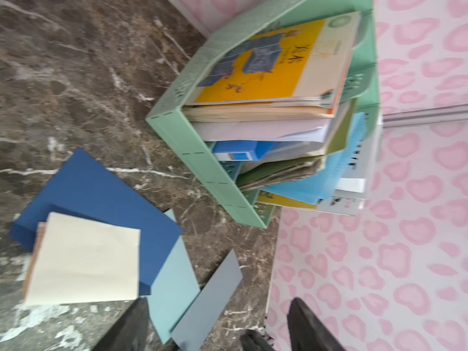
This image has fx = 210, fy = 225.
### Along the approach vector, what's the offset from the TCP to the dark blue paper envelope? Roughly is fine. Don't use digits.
Twenty centimetres.

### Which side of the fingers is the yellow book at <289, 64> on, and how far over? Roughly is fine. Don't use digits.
Right by ten centimetres.

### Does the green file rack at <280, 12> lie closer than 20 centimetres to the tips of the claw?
Nope.

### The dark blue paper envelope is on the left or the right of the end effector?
Left.

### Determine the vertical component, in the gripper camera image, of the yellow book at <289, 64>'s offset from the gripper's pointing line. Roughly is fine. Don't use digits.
Up by ten centimetres.

